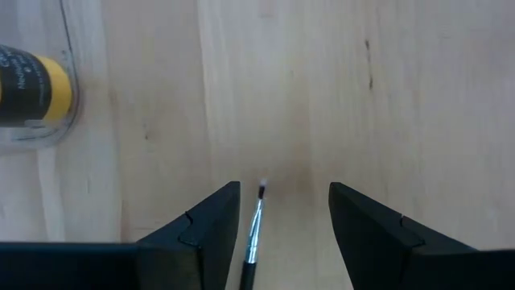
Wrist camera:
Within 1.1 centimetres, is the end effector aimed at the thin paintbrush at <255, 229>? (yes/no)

No

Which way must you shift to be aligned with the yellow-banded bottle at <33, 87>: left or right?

Left

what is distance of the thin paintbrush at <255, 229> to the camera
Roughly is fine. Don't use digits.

Twelve centimetres

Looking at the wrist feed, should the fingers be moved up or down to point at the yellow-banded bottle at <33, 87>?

Up

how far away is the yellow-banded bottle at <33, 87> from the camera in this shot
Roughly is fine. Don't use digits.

Eleven centimetres

